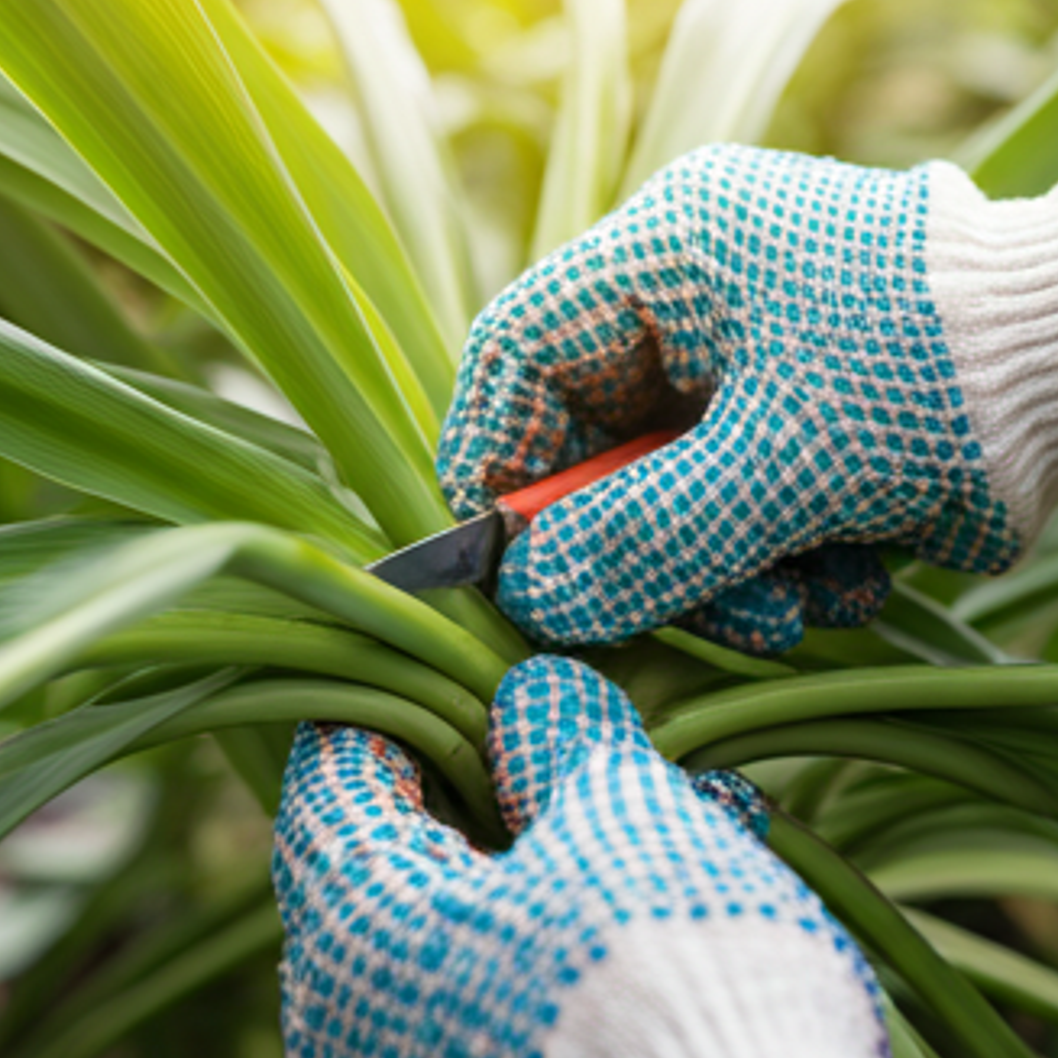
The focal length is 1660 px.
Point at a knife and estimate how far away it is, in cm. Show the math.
Position in the image: (503, 525)
Edges: (389, 584), (681, 431)
Size in the image = sqrt((681 - 389)^2 + (584 - 431)^2) = 330 px
True size ≈ 7.7 cm
Depth = focal length * true size / size in the image = 1660 * 7.7 / 330 = 38.7 cm
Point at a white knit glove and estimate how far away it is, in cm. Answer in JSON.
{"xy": [820, 386], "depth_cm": 39.3}
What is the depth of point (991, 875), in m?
0.55
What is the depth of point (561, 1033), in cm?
30.7
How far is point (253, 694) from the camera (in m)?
0.37
